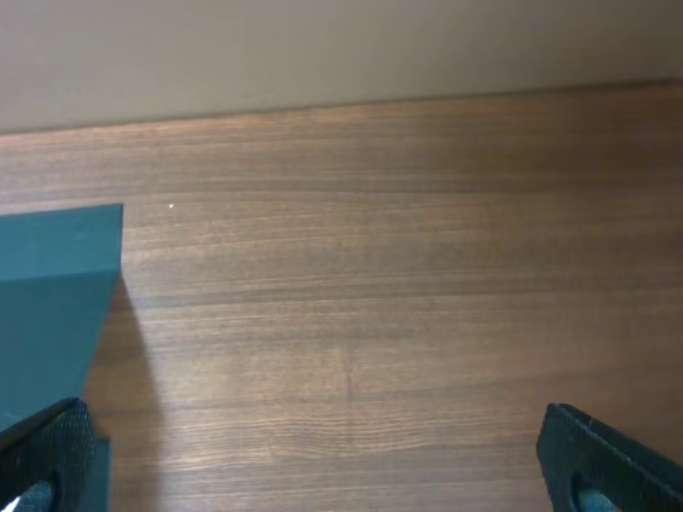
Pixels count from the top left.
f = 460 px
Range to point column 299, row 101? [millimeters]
The depth is 547 mm.

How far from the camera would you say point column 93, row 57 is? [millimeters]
The camera is 443 mm from point column 93, row 57.

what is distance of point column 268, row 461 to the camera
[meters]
Depth: 0.410 m.

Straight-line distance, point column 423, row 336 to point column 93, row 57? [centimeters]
Somewhere around 42.9 cm.

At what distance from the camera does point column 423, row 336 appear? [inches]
Point column 423, row 336 sits about 18.1 in away.

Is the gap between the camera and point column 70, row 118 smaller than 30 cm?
no

